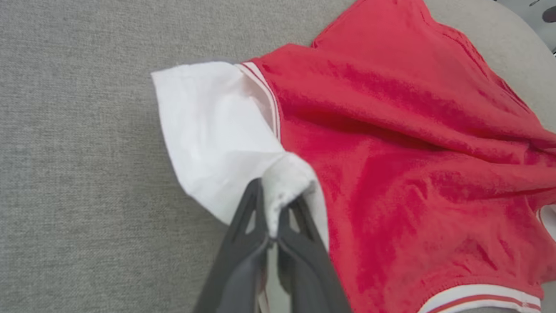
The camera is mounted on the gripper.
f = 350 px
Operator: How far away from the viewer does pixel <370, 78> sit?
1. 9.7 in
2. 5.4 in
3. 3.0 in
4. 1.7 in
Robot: 1.
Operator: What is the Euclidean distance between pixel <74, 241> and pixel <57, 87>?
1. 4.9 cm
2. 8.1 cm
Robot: 2.
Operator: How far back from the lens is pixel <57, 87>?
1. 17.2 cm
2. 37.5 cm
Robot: 1.
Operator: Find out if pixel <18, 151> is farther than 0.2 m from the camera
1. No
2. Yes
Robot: 1.
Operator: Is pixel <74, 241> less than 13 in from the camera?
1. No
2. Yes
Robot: 2.
